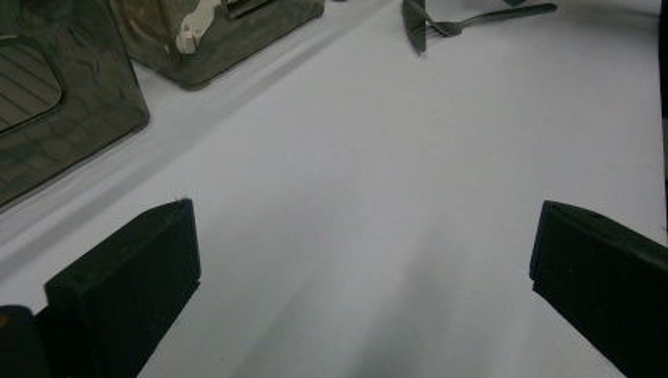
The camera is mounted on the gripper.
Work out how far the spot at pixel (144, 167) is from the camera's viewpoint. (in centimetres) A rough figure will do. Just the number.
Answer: 17
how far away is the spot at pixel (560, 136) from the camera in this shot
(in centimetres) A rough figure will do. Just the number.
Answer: 22
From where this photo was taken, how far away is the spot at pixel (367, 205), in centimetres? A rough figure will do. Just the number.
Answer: 17
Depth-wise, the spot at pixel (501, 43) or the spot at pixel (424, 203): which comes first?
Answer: spot at pixel (424, 203)
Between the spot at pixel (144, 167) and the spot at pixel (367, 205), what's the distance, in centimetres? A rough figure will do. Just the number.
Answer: 11
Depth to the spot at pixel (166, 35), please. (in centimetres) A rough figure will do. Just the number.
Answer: 19
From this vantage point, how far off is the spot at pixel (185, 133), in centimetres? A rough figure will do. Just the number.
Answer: 19
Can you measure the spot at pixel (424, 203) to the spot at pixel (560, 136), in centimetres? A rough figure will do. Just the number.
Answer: 12
